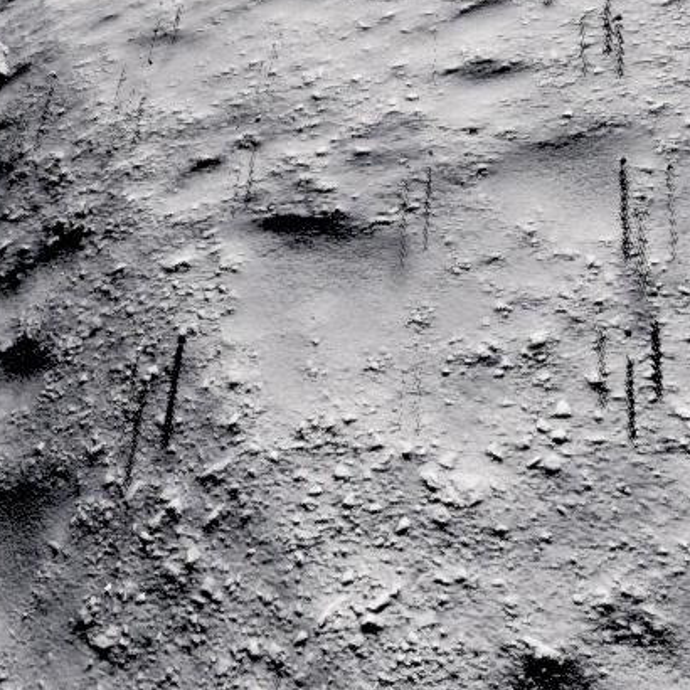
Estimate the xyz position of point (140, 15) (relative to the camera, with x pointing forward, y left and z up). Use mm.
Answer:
(6759, 2514, 4043)

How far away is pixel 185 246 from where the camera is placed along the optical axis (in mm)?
3880

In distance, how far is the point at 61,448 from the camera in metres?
3.46

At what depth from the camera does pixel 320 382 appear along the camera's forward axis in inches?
116

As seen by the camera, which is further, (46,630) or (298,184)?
(298,184)

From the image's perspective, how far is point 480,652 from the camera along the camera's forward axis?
82.7 inches

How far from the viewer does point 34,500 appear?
11.1 ft

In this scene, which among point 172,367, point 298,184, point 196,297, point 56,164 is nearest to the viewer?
point 172,367

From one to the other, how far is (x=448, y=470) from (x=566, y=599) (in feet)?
2.33

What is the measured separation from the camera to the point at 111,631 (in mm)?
2737

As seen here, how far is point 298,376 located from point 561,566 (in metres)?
1.60

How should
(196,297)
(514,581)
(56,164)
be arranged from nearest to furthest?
(514,581), (196,297), (56,164)

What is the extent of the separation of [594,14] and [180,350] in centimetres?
414

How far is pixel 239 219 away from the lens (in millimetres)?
3906

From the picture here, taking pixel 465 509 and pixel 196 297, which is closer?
pixel 465 509

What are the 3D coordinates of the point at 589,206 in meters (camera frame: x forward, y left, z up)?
(3.22, -1.47, 0.83)

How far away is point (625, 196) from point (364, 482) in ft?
7.53

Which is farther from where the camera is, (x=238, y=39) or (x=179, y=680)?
(x=238, y=39)

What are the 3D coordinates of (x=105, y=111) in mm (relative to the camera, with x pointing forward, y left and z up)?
(5460, 2388, 2317)

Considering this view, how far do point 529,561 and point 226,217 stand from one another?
118 inches

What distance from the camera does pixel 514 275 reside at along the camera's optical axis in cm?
307

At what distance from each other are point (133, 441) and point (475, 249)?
7.66ft

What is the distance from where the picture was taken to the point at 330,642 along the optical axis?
2249 millimetres
